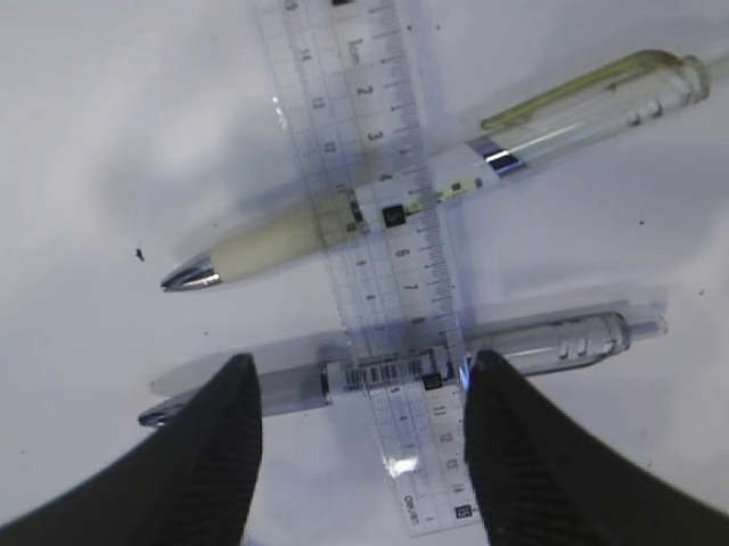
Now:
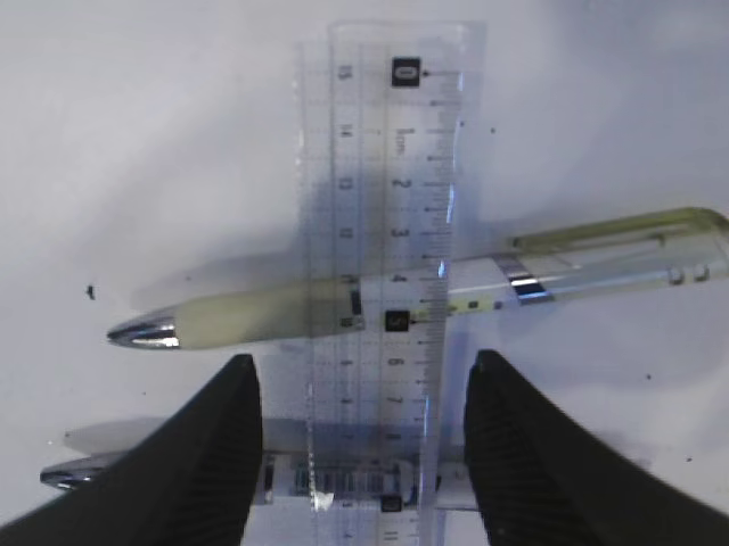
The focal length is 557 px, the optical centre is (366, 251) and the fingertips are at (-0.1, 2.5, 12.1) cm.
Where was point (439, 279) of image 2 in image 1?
[420, 170]
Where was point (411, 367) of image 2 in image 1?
[417, 255]
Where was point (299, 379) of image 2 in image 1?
[325, 286]
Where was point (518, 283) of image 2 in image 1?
[492, 158]
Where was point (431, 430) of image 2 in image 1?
[449, 308]
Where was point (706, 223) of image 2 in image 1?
[652, 63]
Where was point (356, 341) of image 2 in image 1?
[364, 242]
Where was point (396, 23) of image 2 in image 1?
out of view
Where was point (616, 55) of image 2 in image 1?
out of view
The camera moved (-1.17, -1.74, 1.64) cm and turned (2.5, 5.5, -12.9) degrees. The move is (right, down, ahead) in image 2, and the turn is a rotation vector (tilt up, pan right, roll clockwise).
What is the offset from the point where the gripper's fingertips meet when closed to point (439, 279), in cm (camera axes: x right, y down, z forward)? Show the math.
In image 1: (420, 170)
Lens distortion: small
Corrected for the turn = (420, 170) rotated by (-2.5, -5.5, 12.9) degrees = (380, 203)
Shift in y = 203 - 279 = -76 px
Pixels from centre = 203 - 251 = -48 px
Depth = (focal length × move down - pixels from centre × move ahead) / shift = (557 × (-1.74) - (-48) × 1.64) / (-76) = (-969.18 - (-78.72)) / (-76) = -890.46 / (-76) = 11.7 cm
Right of the camera = (x - centre x) × depth / focal length = (439 - 366) × 11.7 / 557 = 1.5 cm
Down from the camera = (y - centre y) × depth / focal length = (279 - 251) × 11.7 / 557 = 0.6 cm
Offset = (right, down, depth) - fingertips = (1.5, 0.6, 11.7) - (-0.1, 2.5, 12.1) = (1.6, -1.9, -0.4) cm
Is that point where the fingertips would close? no
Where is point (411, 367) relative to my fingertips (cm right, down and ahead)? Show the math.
In image 1: (417, 255)
Lens distortion: small
Corrected for the turn = (417, 255) rotated by (-2.5, -5.5, 12.9) degrees = (359, 284)
Shift in y = 284 - 367 = -83 px
Pixels from centre = 284 - 251 = 33 px
Depth = (focal length × move down - pixels from centre × move ahead) / shift = (557 × (-1.74) - 33 × 1.64) / (-83) = (-969.18 - 54.12) / (-83) = -1023.3 / (-83) = 12.3 cm
Right of the camera = (x - centre x) × depth / focal length = (411 - 366) × 12.3 / 557 = 1.0 cm
Down from the camera = (y - centre y) × depth / focal length = (367 - 251) × 12.3 / 557 = 2.6 cm
Offset = (right, down, depth) - fingertips = (1.0, 2.6, 12.3) - (-0.1, 2.5, 12.1) = (1.1, 0.1, 0.2) cm
Is that point where the fingertips would close? yes
